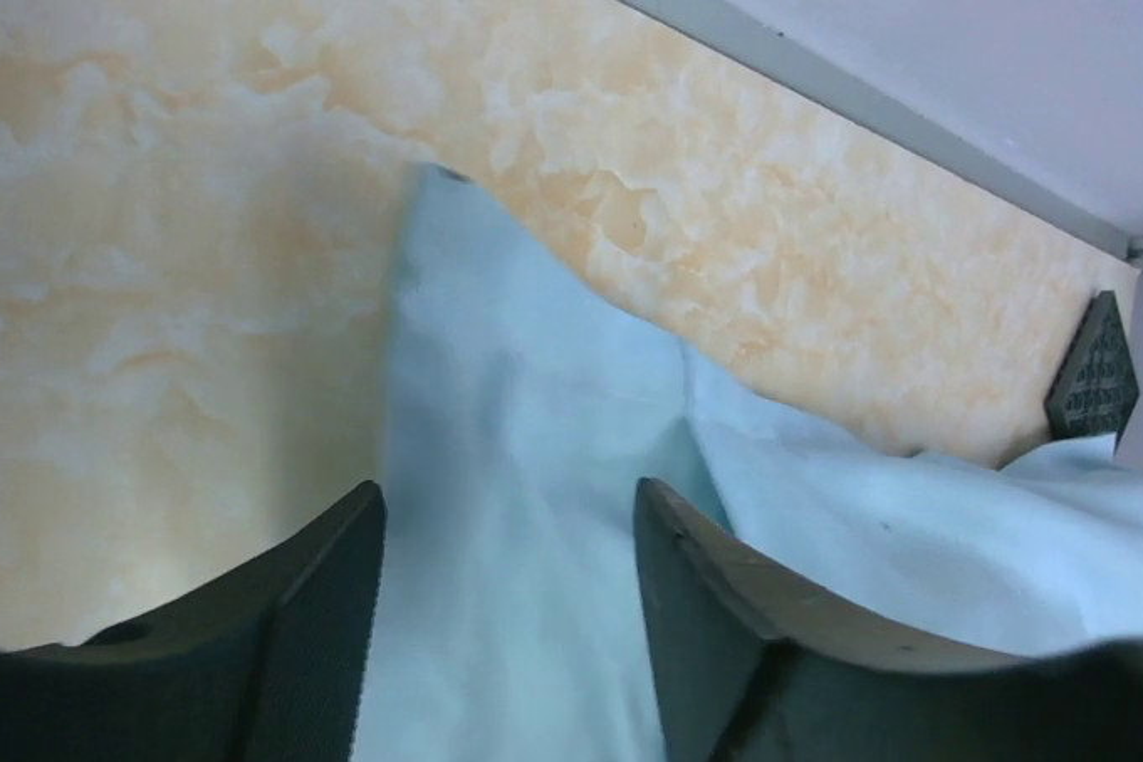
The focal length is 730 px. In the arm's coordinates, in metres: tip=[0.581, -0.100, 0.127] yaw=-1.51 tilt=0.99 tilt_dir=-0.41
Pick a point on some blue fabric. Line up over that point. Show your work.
Blue fabric: at (526, 422)
Going straight down, the gripper lands at: (331, 454)
Gap right in the picture ≈ 0.071 m
Gap up in the picture ≈ 0.009 m
Picture right, in the arm's axes = (cos(yaw), sin(yaw)) = (cos(-1.51), sin(-1.51)) = (0.061, -0.998)
Picture up, in the arm's axes = (-sin(yaw), cos(yaw)) = (0.998, 0.061)
Move = gap right * picture right + gap up * picture up = 0.071 * (0.061, -0.998) + 0.009 * (0.998, 0.061) = (0.013, -0.070) m
Goal = tip + move = (0.581, -0.100) + (0.013, -0.070) = (0.594, -0.170) m
Length of the move = sqrt(0.013^2 + (-0.070)^2) = 0.071 m
Already lined up (within 0.02 m)? 0.071 >= 0.02, so no
